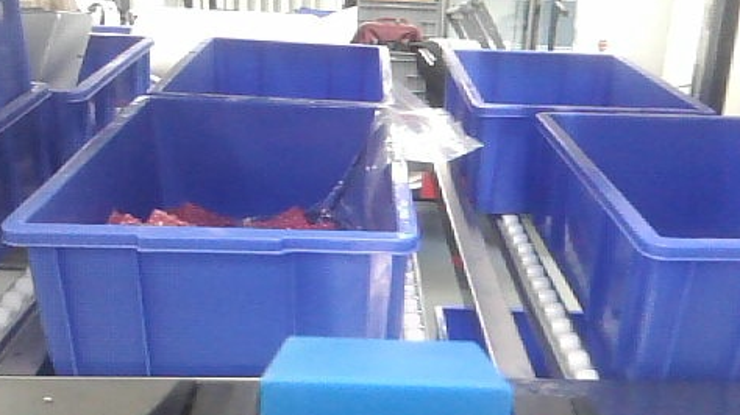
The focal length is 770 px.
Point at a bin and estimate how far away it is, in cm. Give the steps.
Pixel: (138, 301)
Edge pixels: (5, 236), (416, 236)
Size in the image = 416 - 5 = 411 px
Physical size ≈ 33.9 cm
Distance = focal length * physical size / size in the image = 770 * 33.9 / 411 = 63.5 cm
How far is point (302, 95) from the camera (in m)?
1.493
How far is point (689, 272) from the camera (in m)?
0.688
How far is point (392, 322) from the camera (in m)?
0.712
